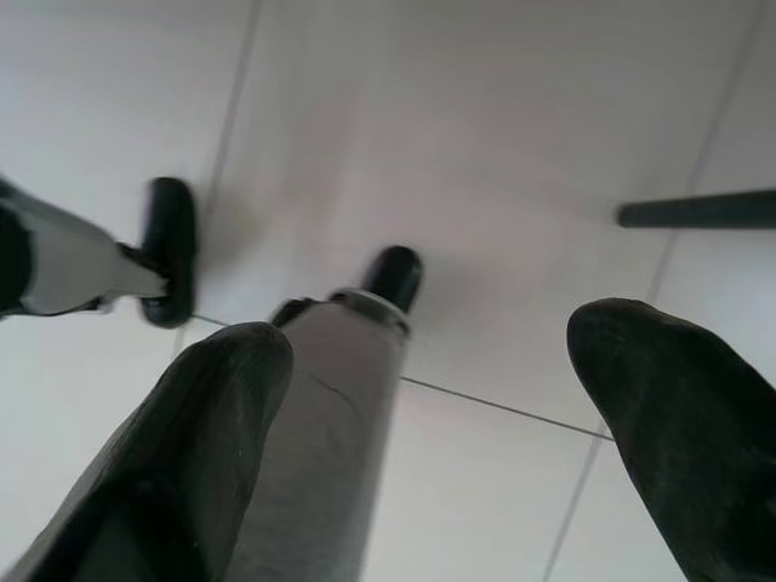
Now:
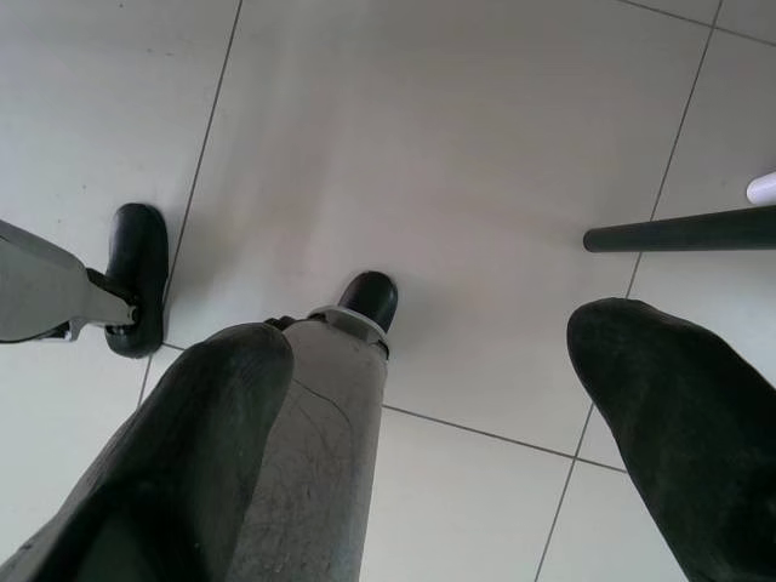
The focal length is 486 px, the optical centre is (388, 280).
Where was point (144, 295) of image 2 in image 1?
[175, 268]
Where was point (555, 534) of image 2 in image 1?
[576, 508]
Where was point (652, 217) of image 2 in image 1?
[691, 191]
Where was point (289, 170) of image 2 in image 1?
[313, 143]
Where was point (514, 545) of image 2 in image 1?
[534, 517]
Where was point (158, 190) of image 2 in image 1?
[186, 164]
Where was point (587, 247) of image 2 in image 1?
[619, 223]
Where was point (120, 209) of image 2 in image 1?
[150, 182]
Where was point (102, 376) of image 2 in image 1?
[137, 345]
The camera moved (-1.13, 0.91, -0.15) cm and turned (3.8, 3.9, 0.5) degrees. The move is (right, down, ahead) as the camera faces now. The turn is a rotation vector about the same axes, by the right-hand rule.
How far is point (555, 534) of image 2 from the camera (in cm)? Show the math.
Match in image 1: (576, 508)
Lens distortion: small
Without the rotation = (576, 508) rotated by (-3.8, -3.9, -0.5) degrees = (547, 541)
Parallax in x = 547 − 555 = -8 px, too small to triangulate
Depth ≈ 65.0 cm
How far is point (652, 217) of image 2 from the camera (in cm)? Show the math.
Match in image 1: (691, 191)
Lens distortion: small
Without the rotation = (691, 191) rotated by (-3.8, -3.9, -0.5) degrees = (644, 224)
Parallax in x = 644 − 652 = -8 px, too small to triangulate
Depth ≈ 60.6 cm
